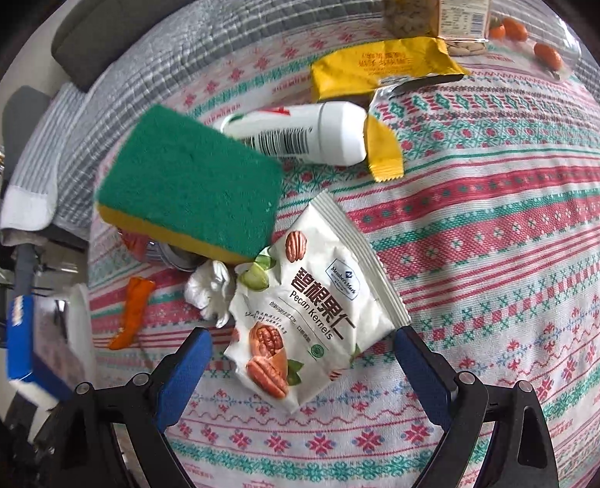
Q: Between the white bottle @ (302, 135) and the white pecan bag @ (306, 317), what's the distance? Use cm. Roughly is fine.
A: Approximately 9 cm.
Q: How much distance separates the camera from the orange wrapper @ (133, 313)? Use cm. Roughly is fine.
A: Approximately 15 cm.
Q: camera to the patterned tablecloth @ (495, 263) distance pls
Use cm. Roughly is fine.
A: Approximately 9 cm.
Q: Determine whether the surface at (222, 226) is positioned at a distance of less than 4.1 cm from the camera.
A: Nope.
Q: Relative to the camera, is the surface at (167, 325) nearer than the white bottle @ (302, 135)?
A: Nope.
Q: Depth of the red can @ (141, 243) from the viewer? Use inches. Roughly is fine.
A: Approximately 5 in.
